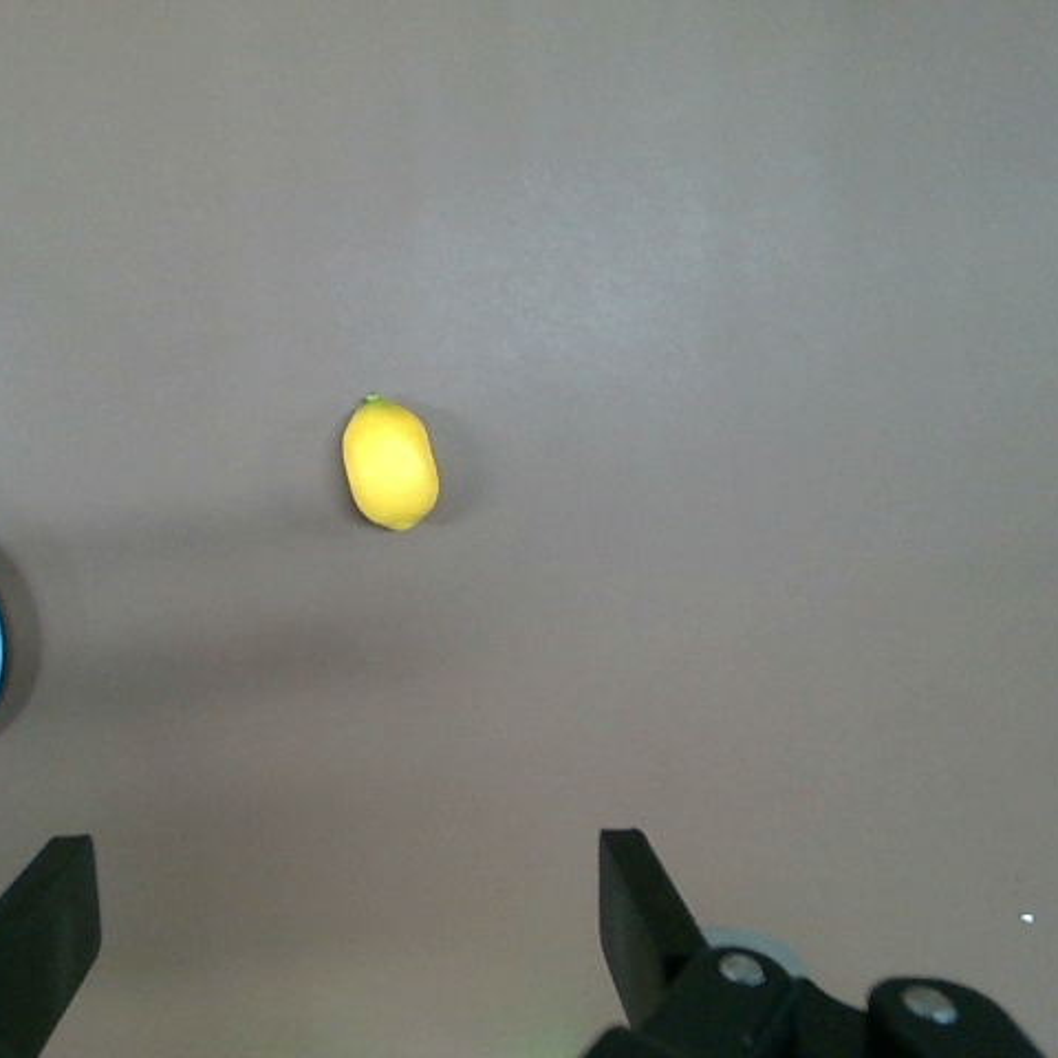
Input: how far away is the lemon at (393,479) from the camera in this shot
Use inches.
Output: Roughly 21.9 inches.
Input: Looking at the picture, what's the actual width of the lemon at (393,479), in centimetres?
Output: Maybe 5.7 centimetres.
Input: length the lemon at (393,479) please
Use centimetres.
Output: 9.2 centimetres.
